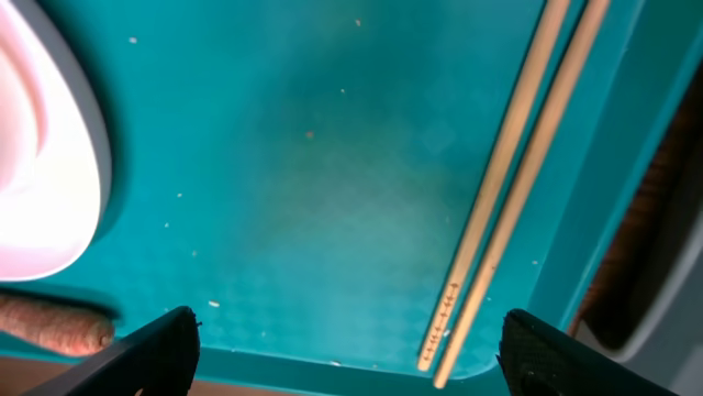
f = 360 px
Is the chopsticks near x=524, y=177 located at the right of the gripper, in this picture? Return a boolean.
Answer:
true
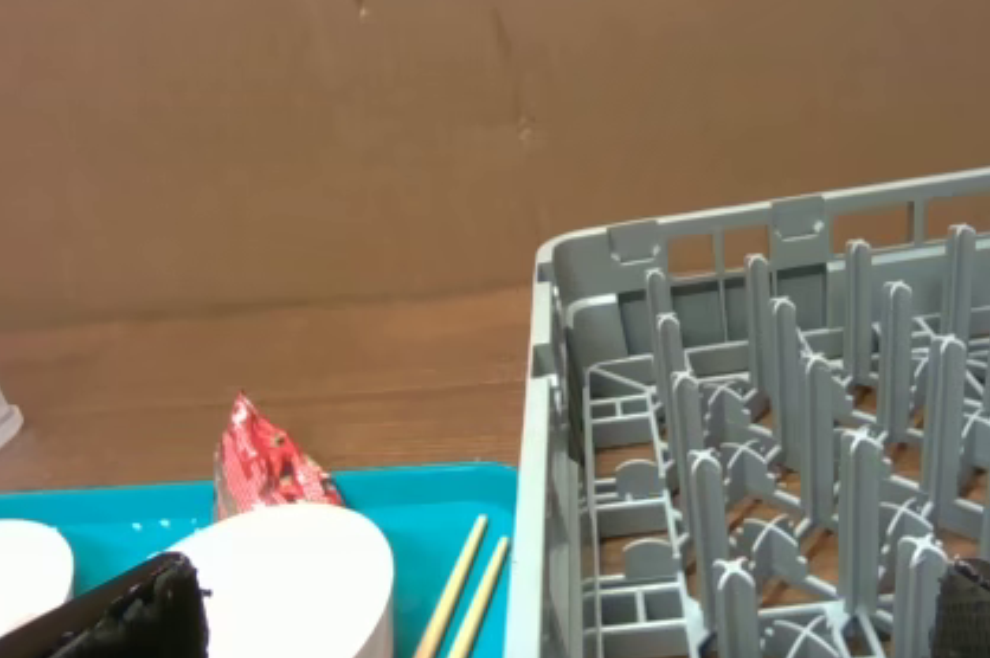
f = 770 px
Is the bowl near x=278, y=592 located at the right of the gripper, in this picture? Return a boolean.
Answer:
false
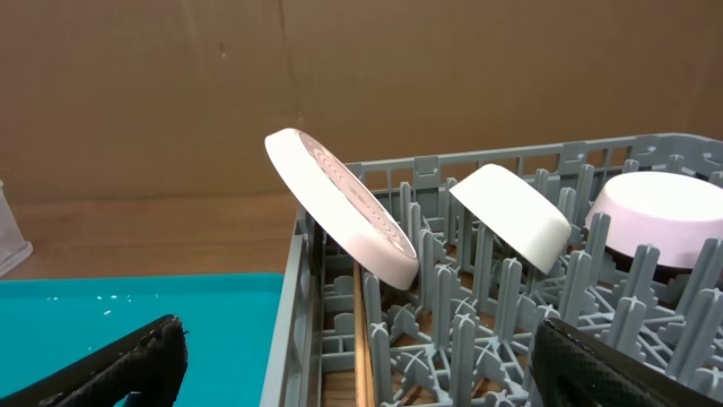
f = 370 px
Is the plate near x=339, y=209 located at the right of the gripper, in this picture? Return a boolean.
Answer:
false
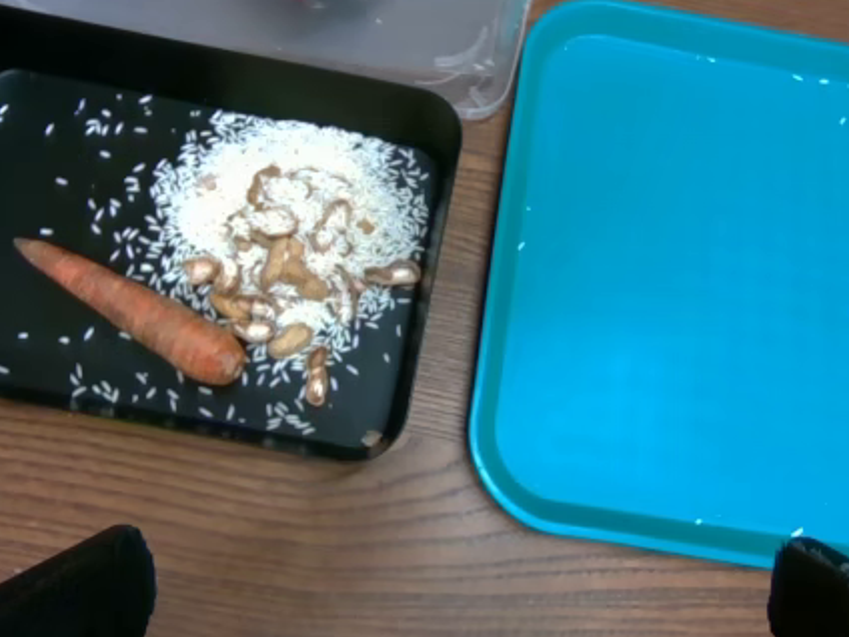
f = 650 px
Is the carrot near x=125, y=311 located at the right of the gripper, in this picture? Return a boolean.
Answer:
false
